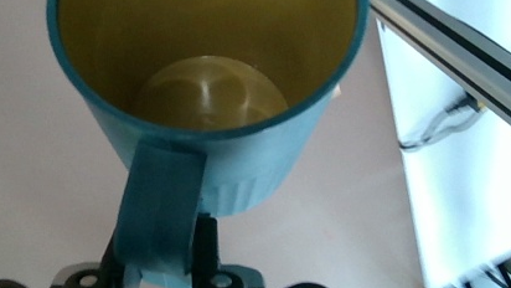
* **width (the handle at 158,215) (mm):** 18
* **the cup at 207,13 camera range (mm):** 191
* **the handle at 158,215 z distance from camera (mm):** 112
* **Euclidean the handle at 158,215–the cup at 207,13 (mm):** 99
* **the handle at 158,215 measured length (mm):** 29
